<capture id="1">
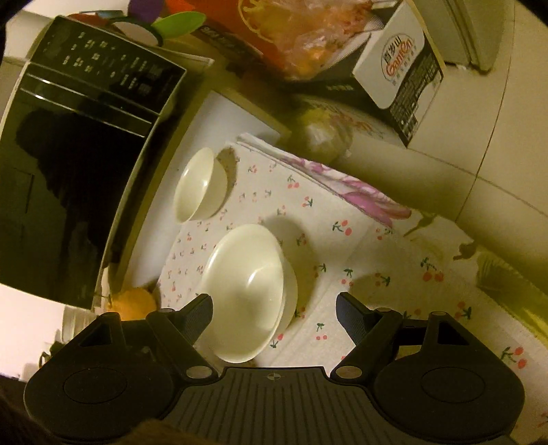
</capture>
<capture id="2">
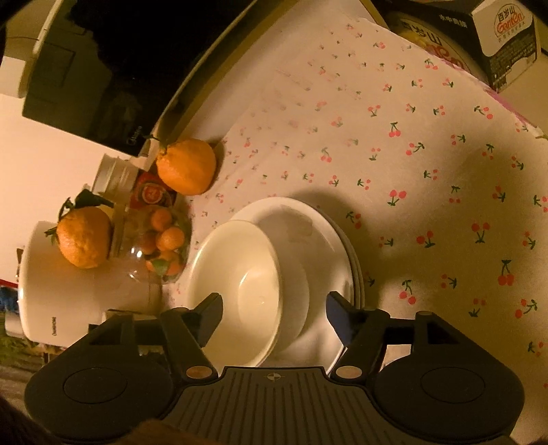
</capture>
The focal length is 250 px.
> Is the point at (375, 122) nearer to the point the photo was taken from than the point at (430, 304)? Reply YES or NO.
NO.
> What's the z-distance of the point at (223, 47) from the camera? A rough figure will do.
Around 309 mm.
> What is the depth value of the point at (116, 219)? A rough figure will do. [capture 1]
Around 343 mm.
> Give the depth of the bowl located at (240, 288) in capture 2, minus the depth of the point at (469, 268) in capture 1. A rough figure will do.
113 mm.
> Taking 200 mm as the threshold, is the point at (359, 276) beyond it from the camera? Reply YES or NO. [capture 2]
NO.
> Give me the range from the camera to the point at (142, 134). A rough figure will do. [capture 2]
Around 336 mm.
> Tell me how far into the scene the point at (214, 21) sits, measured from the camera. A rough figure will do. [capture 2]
Around 231 mm.
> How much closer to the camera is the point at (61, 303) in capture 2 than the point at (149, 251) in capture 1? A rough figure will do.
128 mm.
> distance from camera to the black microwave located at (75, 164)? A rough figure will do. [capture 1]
Around 260 mm.
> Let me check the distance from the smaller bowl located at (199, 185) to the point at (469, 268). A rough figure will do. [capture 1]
Around 357 mm.
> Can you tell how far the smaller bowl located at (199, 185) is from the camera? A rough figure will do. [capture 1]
Around 373 mm.
